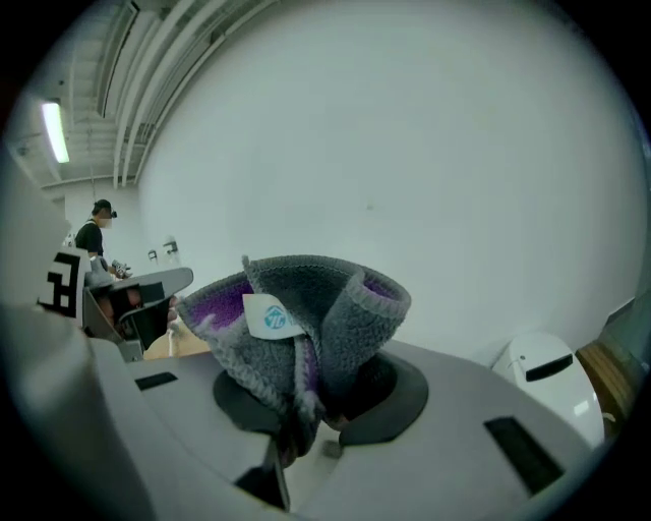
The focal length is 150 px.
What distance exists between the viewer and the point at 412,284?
483 mm

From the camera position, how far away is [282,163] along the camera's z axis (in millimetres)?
558

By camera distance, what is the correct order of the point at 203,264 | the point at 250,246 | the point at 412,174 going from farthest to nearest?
the point at 203,264
the point at 250,246
the point at 412,174

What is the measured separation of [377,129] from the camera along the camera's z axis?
0.407 meters

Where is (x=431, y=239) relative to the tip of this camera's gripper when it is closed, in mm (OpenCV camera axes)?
(344, -109, 322)

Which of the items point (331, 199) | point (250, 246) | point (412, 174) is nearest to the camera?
point (412, 174)

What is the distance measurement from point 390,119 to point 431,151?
0.564 feet

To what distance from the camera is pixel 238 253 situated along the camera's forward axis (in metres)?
0.732

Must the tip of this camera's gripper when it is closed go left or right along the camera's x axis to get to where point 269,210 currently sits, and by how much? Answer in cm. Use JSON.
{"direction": "left", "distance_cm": 23.5}

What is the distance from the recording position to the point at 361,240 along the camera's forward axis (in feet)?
1.678

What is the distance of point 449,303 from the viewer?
44.8 centimetres

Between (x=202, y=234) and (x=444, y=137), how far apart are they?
1.303 metres

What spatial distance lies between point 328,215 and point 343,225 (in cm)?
6.7

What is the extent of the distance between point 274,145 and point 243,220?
37.2 centimetres

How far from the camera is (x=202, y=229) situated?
0.836m

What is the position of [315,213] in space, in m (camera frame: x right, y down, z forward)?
(-0.036, -0.162, 0.549)

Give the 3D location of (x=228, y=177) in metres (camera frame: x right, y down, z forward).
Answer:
(-0.514, -0.422, 0.679)

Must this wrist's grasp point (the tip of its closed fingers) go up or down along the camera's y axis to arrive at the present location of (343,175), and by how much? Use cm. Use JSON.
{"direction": "up", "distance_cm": 33.2}

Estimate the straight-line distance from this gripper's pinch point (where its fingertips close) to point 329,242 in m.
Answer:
0.459

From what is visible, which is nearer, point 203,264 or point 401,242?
point 401,242

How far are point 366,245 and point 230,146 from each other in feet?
2.871

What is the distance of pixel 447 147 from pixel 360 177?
11.95 inches

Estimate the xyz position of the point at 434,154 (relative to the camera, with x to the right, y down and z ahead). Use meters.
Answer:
(0.340, -0.321, 0.364)

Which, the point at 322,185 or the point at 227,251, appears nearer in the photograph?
the point at 322,185

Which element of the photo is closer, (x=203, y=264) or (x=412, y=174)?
(x=412, y=174)

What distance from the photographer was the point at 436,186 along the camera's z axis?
38.8 cm

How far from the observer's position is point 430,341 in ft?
1.630
